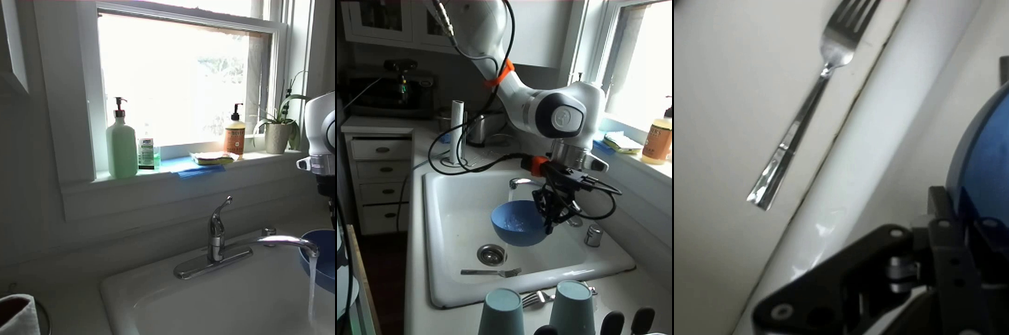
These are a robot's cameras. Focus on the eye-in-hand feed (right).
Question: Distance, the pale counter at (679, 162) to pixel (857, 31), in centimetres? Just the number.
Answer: 17.9

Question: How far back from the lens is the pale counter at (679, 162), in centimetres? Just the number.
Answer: 29.9

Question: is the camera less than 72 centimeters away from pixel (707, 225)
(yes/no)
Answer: Yes.

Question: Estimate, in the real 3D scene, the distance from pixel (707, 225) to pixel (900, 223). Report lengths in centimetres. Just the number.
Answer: 22.8

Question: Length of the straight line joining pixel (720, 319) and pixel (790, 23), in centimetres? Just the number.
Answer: 25.5

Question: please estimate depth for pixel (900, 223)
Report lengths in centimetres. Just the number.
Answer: 43.2

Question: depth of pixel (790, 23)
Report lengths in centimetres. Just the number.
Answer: 26.4

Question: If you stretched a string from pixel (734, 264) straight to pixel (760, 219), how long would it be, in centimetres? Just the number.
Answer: 4.8

